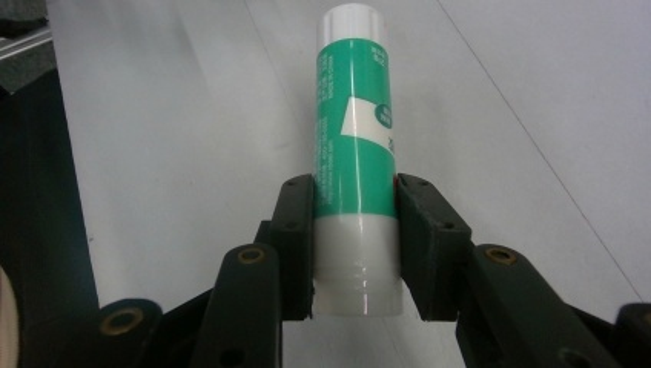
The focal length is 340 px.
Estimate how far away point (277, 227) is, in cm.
7.0
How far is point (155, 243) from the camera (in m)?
0.144
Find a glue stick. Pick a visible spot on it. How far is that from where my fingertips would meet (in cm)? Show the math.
Where the fingertips would meet: at (351, 203), depth ≈ 11.2 cm
Glue stick: at (358, 285), depth ≈ 7.2 cm
Ahead = object depth - fingertip depth = 7.2 - 11.2 = -4.0 cm
Right of the fingertips ≈ -0.2 cm
Down from the fingertips ≈ 1.6 cm
Distance = √(ahead² + right² + down²) = √((-4.0)² + (-0.2)² + 1.6²) = 4.3 cm
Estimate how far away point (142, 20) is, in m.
0.180
